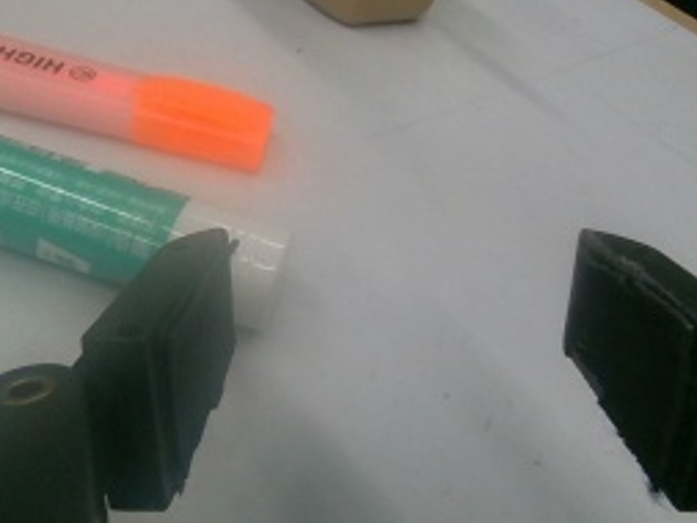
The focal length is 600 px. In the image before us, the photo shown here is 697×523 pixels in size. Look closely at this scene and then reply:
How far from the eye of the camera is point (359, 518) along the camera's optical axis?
0.126m

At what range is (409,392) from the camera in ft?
0.490

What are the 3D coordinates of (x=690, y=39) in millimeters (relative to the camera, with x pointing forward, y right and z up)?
(364, 211, 137)

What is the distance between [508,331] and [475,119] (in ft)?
0.345

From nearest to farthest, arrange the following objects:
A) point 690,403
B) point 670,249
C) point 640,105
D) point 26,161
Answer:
point 690,403 → point 26,161 → point 670,249 → point 640,105

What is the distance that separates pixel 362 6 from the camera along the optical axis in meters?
0.260

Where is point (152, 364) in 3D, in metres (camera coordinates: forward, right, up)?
(0.069, -0.022, -0.012)

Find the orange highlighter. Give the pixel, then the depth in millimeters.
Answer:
(48,83), 174 millimeters

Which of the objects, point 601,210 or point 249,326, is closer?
point 249,326

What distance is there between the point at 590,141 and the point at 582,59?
3.10 inches

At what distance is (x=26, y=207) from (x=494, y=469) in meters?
0.122

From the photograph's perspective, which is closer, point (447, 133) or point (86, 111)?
point (86, 111)

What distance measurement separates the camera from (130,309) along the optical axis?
7.5 centimetres

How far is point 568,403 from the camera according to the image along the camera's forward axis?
0.521 feet

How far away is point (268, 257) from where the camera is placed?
135 millimetres

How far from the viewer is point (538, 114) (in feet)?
0.842

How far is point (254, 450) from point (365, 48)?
18.8 cm

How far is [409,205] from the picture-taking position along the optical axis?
196 mm
